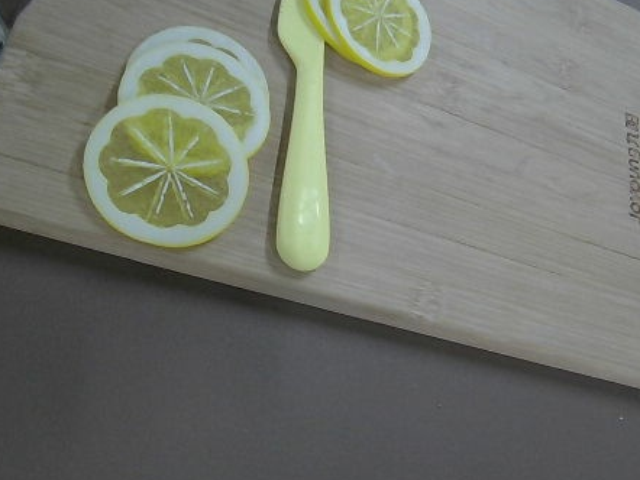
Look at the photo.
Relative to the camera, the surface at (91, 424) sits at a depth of 24.5 centimetres.
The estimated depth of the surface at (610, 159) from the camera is 35.9 centimetres.
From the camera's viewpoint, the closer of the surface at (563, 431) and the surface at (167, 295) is the surface at (167, 295).
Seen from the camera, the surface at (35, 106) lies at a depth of 25.7 centimetres.
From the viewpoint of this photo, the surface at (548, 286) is 31.5 centimetres away.
